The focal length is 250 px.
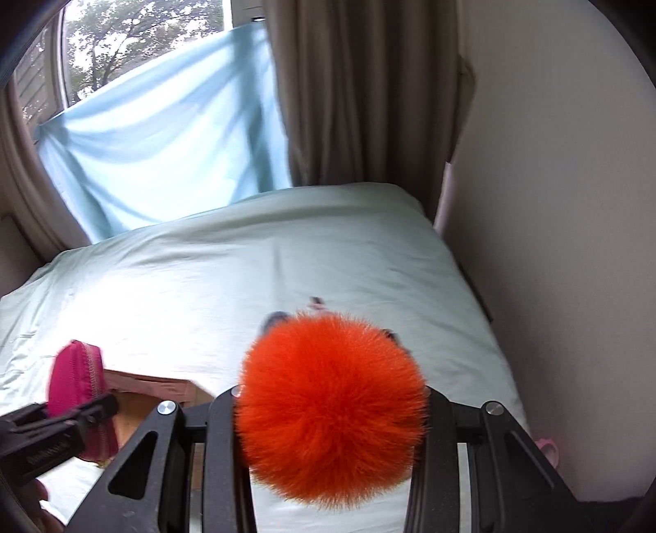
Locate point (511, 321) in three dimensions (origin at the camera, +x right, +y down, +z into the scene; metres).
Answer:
(0.473, 0.106, 0.517)

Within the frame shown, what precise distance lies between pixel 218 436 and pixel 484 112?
0.751m

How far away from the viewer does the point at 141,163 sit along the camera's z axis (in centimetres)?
70.0

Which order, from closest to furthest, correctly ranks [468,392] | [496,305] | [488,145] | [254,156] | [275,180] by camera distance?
[468,392]
[488,145]
[496,305]
[254,156]
[275,180]

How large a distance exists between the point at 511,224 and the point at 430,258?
0.234 metres

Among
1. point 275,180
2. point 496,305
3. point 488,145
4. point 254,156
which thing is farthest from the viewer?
point 275,180

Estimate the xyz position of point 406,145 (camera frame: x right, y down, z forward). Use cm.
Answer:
(24.9, -42.6, 68.9)

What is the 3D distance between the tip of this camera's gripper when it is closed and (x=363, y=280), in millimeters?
382

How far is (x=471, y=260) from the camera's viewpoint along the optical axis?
2.211ft

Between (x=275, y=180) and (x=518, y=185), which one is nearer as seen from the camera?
(x=518, y=185)

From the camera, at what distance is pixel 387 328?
427 mm

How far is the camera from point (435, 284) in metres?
0.480

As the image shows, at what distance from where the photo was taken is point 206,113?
647mm

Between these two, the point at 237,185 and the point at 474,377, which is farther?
the point at 237,185

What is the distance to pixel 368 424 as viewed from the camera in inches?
2.39

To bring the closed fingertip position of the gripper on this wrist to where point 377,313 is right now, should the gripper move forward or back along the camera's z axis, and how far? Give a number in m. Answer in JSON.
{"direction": "forward", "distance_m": 0.321}

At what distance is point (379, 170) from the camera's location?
74.8 centimetres

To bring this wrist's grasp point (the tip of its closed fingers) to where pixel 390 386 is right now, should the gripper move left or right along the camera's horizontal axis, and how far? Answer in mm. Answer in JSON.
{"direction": "right", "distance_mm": 18}

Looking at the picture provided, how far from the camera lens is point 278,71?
0.474 metres

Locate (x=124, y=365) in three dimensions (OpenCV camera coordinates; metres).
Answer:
(-0.438, 0.184, 0.389)

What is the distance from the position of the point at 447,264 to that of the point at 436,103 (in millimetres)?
496

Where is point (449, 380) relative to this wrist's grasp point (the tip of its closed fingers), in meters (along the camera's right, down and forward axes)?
(0.195, 0.125, 0.219)

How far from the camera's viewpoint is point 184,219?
0.645m

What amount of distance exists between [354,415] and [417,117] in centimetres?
80.7

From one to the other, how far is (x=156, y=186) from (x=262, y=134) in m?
0.475

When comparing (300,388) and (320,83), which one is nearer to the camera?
(300,388)

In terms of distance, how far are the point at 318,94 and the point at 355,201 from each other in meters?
0.308
